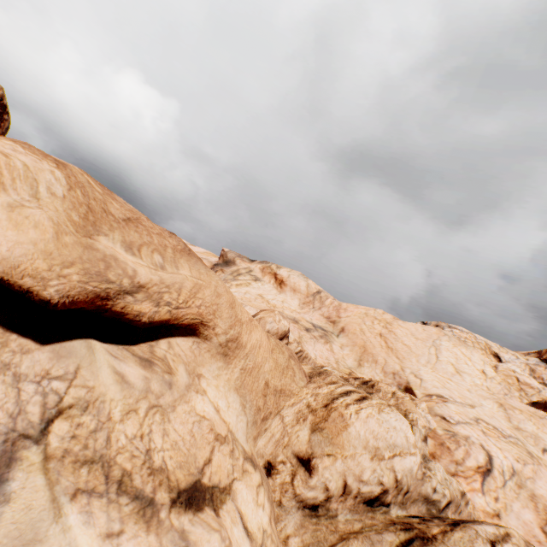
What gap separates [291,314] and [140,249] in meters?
20.7

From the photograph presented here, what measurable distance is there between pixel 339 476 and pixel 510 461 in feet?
37.4

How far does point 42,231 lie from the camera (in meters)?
5.32

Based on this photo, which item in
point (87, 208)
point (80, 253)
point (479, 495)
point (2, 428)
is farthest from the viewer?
point (479, 495)

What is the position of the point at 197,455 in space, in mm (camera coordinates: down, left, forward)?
(4300, 1783, 6445)

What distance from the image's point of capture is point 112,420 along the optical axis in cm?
561

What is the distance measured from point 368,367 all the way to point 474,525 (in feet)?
49.0

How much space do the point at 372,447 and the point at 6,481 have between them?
28.5 ft

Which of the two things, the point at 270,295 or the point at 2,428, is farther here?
the point at 270,295

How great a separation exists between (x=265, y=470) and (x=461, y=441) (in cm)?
1175

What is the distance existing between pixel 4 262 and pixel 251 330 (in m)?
6.72

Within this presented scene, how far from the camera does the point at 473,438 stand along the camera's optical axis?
14.3m

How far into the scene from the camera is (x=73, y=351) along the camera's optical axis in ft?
19.9

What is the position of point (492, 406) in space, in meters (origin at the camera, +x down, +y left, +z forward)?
(8.58, -14.15, 17.66)

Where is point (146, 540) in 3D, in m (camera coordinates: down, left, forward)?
(4.14, 1.97, 4.24)

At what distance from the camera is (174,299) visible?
7.29 m

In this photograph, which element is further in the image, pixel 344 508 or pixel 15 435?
pixel 344 508

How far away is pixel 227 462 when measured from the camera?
278 inches

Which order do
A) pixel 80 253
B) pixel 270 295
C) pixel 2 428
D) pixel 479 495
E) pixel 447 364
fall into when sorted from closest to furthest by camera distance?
pixel 2 428, pixel 80 253, pixel 479 495, pixel 447 364, pixel 270 295

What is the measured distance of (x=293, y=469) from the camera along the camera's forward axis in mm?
8508

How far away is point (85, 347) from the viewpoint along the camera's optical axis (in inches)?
249

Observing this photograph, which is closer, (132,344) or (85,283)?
(85,283)

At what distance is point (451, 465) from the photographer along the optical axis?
13648 millimetres
